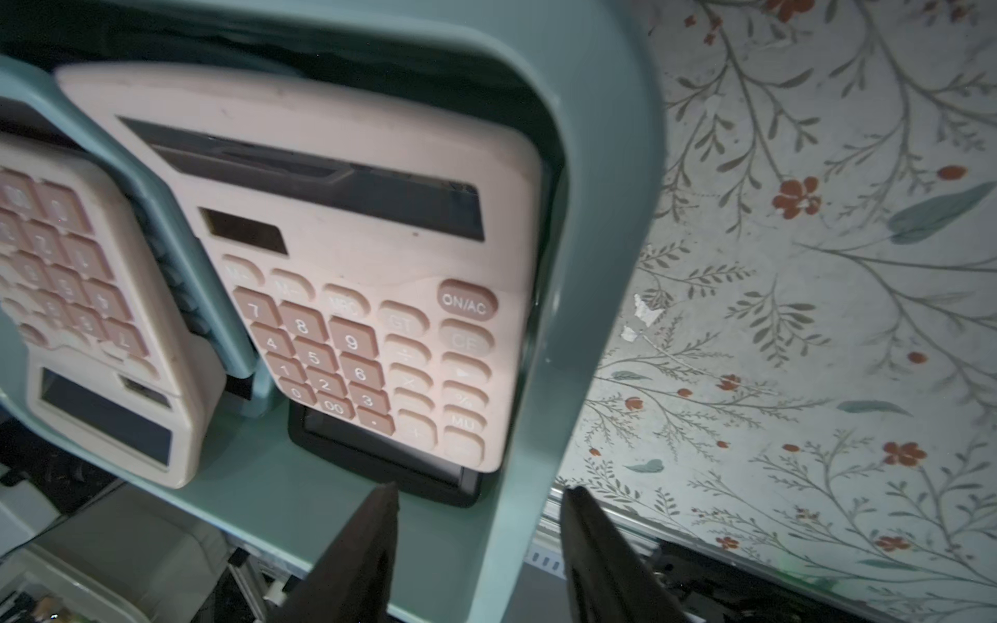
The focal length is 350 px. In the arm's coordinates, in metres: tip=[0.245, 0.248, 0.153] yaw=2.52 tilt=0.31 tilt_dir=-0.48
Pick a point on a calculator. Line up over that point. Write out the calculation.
Calculator: pixel (361, 204)
Going straight down, the gripper lands at: (491, 486)
Offset right in the picture ≈ -0.039 m
Offset up in the picture ≈ 0.068 m
Picture right, in the arm's axes = (cos(yaw), sin(yaw)) = (cos(2.52), sin(2.52)) = (-0.813, 0.582)
Picture up, in the arm's axes = (-sin(yaw), cos(yaw)) = (-0.582, -0.813)
Move = offset right × picture right + offset up × picture up = -0.039 × (-0.813, 0.582) + 0.068 × (-0.582, -0.813) = (-0.008, -0.078) m
Goal = tip + move = (0.245, 0.248) + (-0.008, -0.078) = (0.237, 0.170) m
Distance to move = √((-0.008)² + (-0.078)²) = 0.078 m
Lined up already (within 0.02 m)? 0.078 ≥ 0.02, so no
